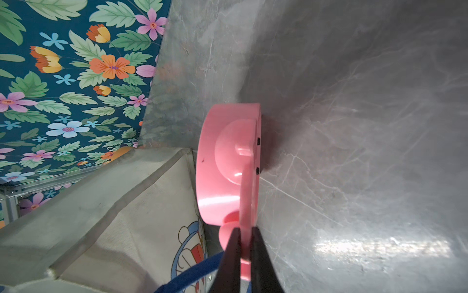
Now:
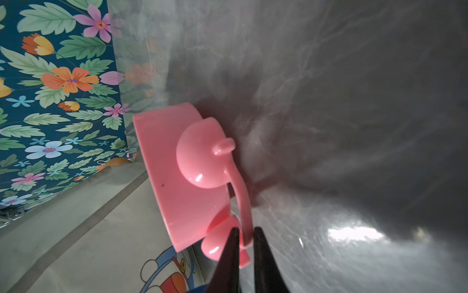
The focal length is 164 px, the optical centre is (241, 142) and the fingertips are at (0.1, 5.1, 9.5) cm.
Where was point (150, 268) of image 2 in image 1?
[184, 234]
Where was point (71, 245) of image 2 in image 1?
[131, 198]
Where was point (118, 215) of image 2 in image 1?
[163, 183]
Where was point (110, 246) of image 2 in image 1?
[156, 206]
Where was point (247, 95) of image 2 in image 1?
[306, 89]
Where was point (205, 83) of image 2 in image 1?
[267, 78]
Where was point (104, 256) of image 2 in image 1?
[152, 213]
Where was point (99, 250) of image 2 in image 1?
[149, 207]
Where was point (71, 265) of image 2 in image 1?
[134, 214]
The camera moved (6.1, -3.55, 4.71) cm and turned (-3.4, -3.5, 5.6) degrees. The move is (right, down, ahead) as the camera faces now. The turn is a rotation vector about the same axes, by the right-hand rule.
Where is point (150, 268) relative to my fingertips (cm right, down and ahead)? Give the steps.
Same point in image 1: (184, 234)
Lens distortion: small
Corrected for the turn = (184, 234) rotated by (3.4, 3.5, -5.6) degrees = (205, 225)
Disparity in x = 205 - 150 = 55 px
Pixels from centre = 205 - 241 = -36 px
Depth = (focal length * move right - pixels from centre * move ahead) / disparity = (164 * 6.1 - (-36) * 4.71) / 55 = (1000.4 - (-169.56)) / 55 = 1169.96 / 55 = 21.3 cm
Right of the camera ~ -11.9 cm
Down from the camera ~ 15.3 cm
From the fingertips = (right, down, depth) - fingertips = (-11.9, 15.3, 21.3) - (0.1, 5.1, 9.5) = (-12.0, 10.2, 11.8) cm
Would the fingertips close on that exact spot? no
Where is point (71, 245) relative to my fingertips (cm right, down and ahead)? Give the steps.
Same point in image 1: (131, 198)
Lens distortion: small
Corrected for the turn = (131, 198) rotated by (3.4, 3.5, -5.6) degrees = (152, 195)
Disparity in x = 152 - 71 = 81 px
Pixels from centre = 152 - 241 = -89 px
Depth = (focal length * move right - pixels from centre * move ahead) / disparity = (164 * 6.1 - (-89) * 4.71) / 81 = (1000.4 - (-419.19)) / 81 = 1419.59 / 81 = 17.5 cm
Right of the camera ~ -18.2 cm
Down from the camera ~ 10.3 cm
From the fingertips = (right, down, depth) - fingertips = (-18.2, 10.3, 17.5) - (0.1, 5.1, 9.5) = (-18.3, 5.2, 8.0) cm
Would the fingertips close on that exact spot? no
